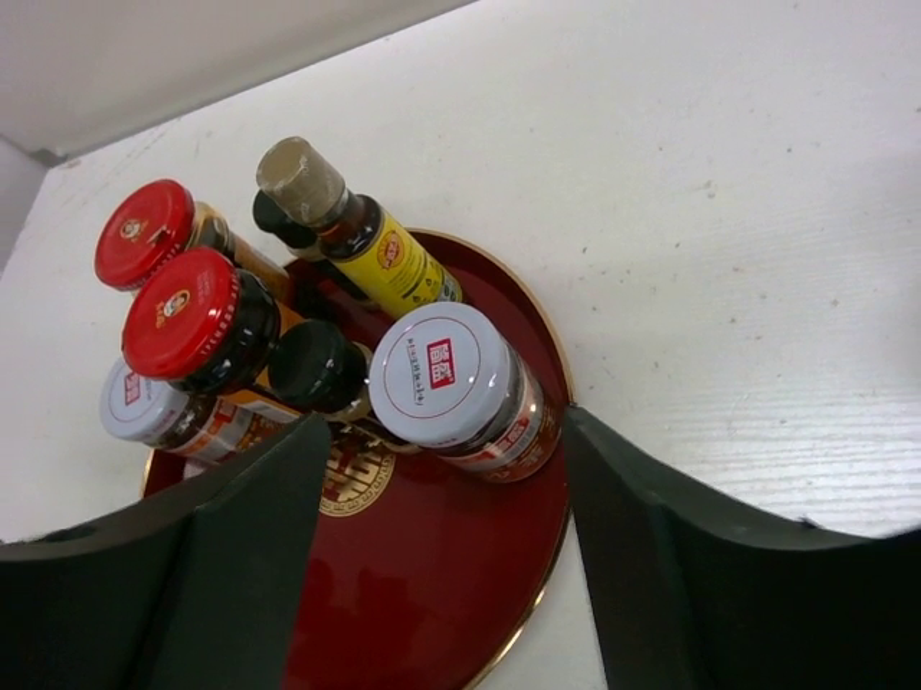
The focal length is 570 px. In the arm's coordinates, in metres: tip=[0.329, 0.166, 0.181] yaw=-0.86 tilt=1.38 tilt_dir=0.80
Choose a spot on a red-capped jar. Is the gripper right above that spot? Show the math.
Red-capped jar: at (206, 324)
Where the gripper would land: (593, 525)
Gap right in the image ≈ -0.125 m
Gap up in the image ≈ 0.072 m
Image right, in the arm's axes = (cos(yaw), sin(yaw)) = (cos(-0.86), sin(-0.86)) = (0.652, -0.758)
Image up, in the arm's axes = (-sin(yaw), cos(yaw)) = (0.758, 0.652)
Move = gap right × image right + gap up × image up = -0.125 × (0.652, -0.758) + 0.072 × (0.758, 0.652) = (-0.027, 0.142) m
New position = tip + move = (0.329, 0.166) + (-0.027, 0.142) = (0.302, 0.308) m
Distance to move = √((-0.027)² + 0.142²) = 0.145 m
Lined up (within 0.02 m)? 0.145 ≥ 0.02, so no
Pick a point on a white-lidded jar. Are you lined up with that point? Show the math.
White-lidded jar: at (449, 387)
Where the gripper would land: (593, 525)
Gap right in the image ≈ -0.029 m
Gap up in the image ≈ 0.040 m
Image right, in the arm's axes = (cos(yaw), sin(yaw)) = (cos(-0.86), sin(-0.86)) = (0.652, -0.758)
Image up, in the arm's axes = (-sin(yaw), cos(yaw)) = (0.758, 0.652)
Move = gap right × image right + gap up × image up = -0.029 × (0.652, -0.758) + 0.040 × (0.758, 0.652) = (0.011, 0.048) m
New position = tip + move = (0.329, 0.166) + (0.011, 0.048) = (0.340, 0.214) m
Distance to move = √(0.011² + 0.048²) = 0.049 m
Lined up (within 0.02 m)? 0.049 ≥ 0.02, so no
